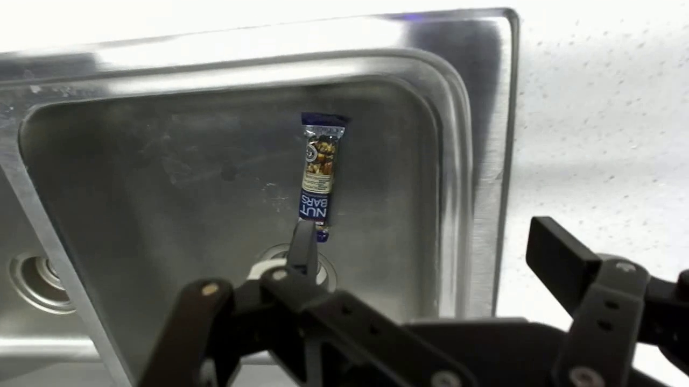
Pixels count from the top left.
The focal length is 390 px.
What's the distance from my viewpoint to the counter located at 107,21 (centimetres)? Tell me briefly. The counter located at 107,21 appears at a camera distance of 27.9 cm.
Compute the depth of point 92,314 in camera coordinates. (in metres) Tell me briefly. The distance between the lens and point 92,314 is 0.421 m.
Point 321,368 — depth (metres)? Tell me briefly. The distance between the lens and point 321,368 is 0.096 m.
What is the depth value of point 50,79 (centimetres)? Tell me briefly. The range from the camera to point 50,79 is 30.5 cm.
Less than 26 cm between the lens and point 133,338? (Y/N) N
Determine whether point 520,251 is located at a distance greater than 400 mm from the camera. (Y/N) N
